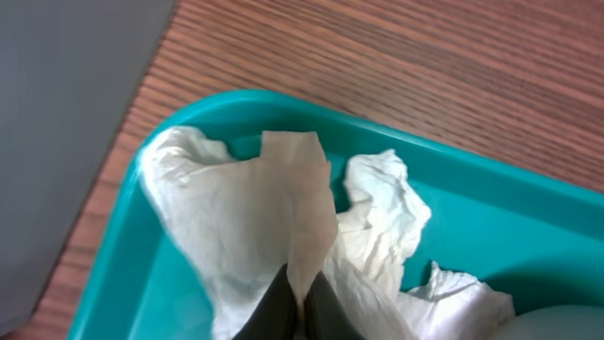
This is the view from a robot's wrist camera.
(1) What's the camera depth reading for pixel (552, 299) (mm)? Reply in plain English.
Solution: The camera sees pixel (552, 299) at a depth of 122 millimeters.
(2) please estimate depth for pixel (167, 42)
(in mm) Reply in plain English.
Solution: The distance from the camera to pixel (167, 42) is 133 millimeters.
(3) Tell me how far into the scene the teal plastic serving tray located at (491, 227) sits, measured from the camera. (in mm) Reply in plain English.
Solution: Seen from the camera, the teal plastic serving tray located at (491, 227) lies at a depth of 124 millimeters.
